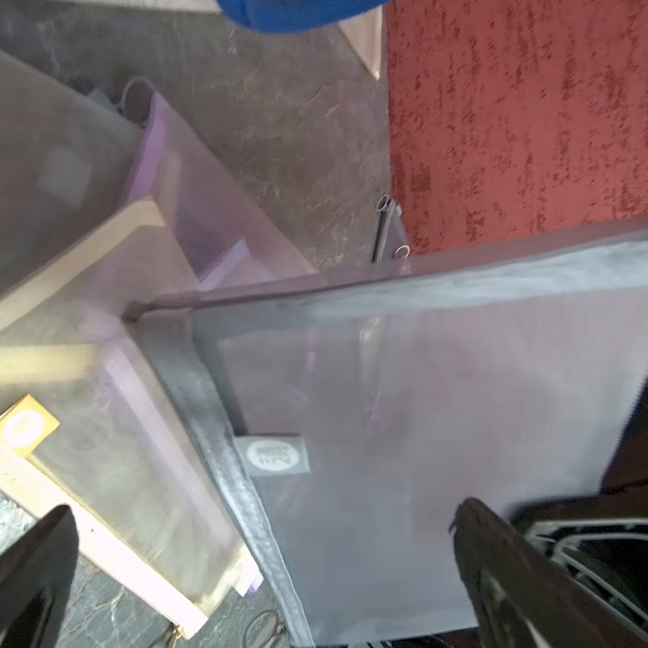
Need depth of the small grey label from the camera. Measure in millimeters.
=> 110mm.
